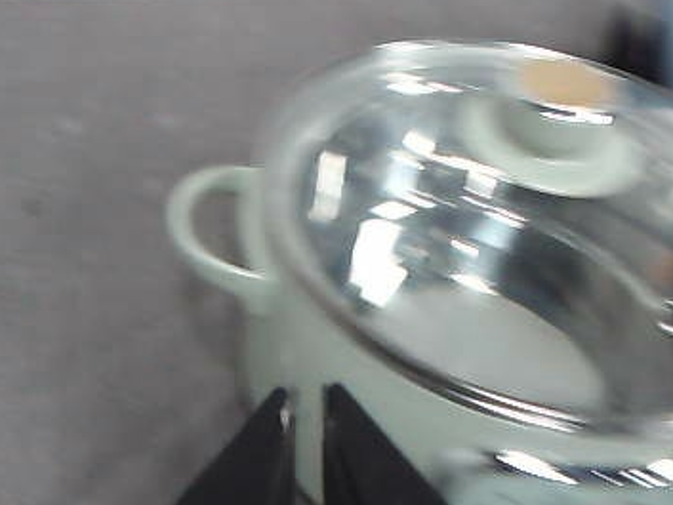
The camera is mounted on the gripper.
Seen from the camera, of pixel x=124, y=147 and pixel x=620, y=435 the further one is pixel x=124, y=147.
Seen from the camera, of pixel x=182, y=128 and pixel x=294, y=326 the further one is pixel x=182, y=128.
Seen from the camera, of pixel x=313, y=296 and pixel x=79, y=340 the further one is pixel x=79, y=340.
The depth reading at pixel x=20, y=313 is 483 mm.
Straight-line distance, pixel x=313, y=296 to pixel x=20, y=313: 230 mm.
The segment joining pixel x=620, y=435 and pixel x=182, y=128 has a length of 409 mm.
